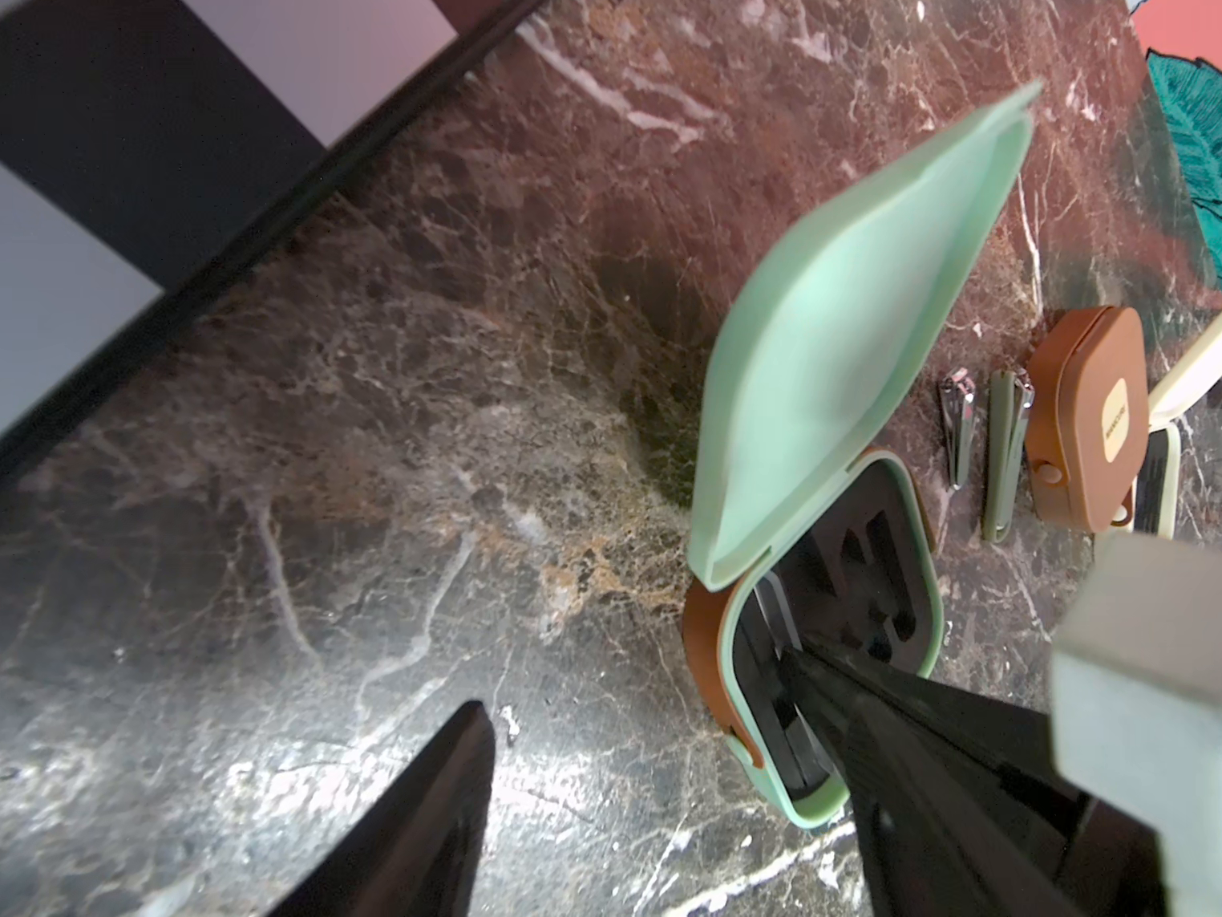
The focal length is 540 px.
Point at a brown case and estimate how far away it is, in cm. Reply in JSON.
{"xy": [1088, 433], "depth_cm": 29.4}
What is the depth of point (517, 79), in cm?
13.5
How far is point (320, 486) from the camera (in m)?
0.117
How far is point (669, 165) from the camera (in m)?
0.162
